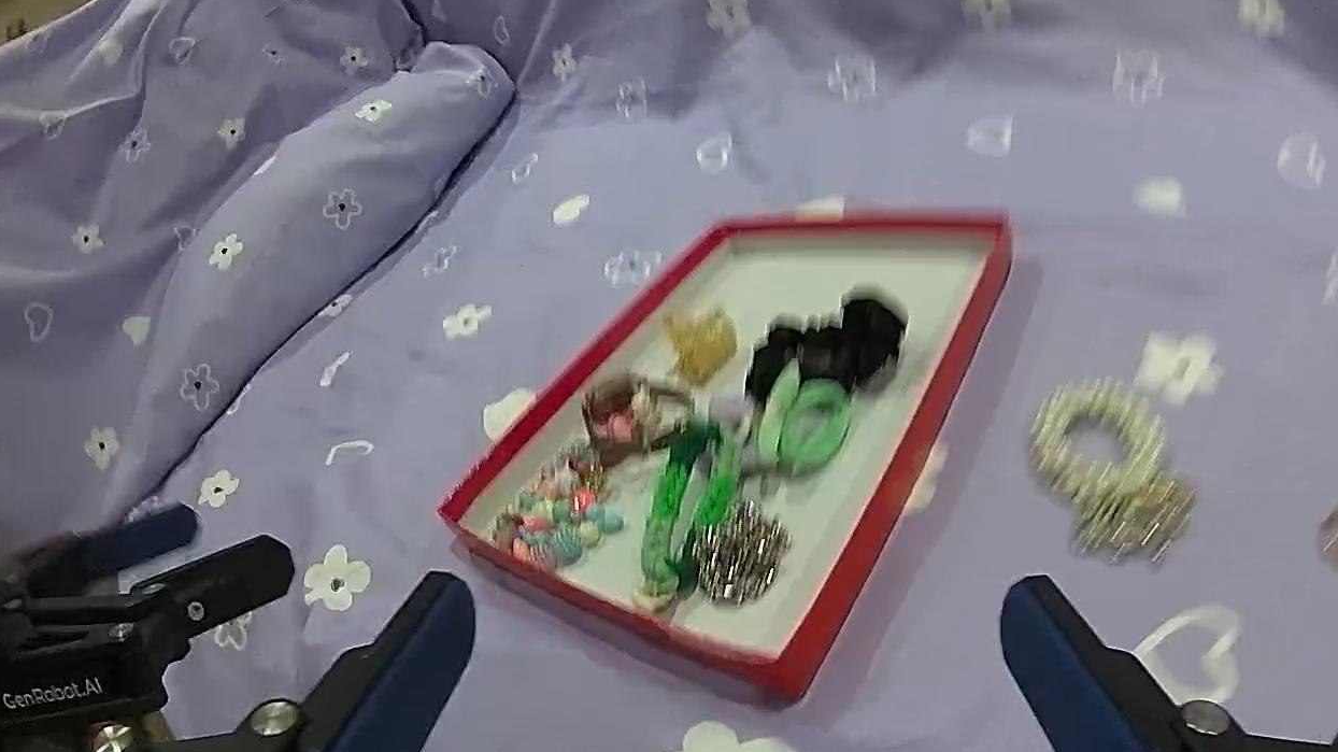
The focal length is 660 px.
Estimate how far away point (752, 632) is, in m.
0.230
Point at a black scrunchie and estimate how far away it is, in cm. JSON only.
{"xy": [853, 349], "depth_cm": 30.9}
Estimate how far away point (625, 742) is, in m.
0.184
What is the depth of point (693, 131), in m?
0.583
